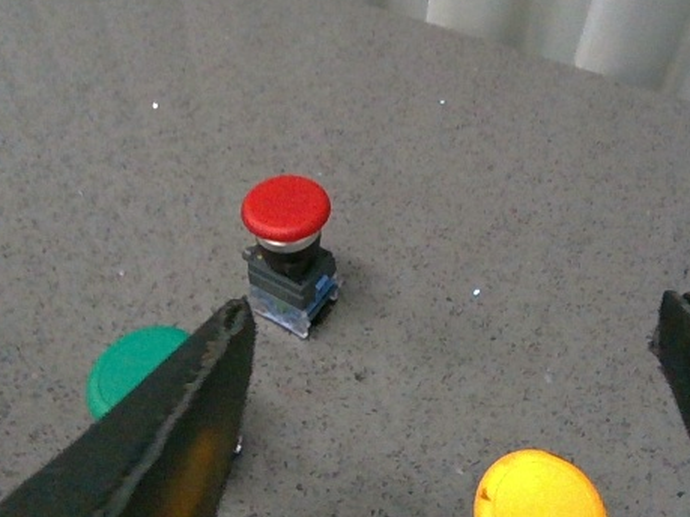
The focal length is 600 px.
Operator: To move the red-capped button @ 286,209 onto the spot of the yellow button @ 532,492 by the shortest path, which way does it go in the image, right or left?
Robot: Right
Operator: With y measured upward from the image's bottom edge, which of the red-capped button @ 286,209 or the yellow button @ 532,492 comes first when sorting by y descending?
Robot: The red-capped button
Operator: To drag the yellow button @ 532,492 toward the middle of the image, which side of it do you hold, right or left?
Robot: Left
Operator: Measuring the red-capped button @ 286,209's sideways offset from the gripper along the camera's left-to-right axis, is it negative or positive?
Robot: Negative
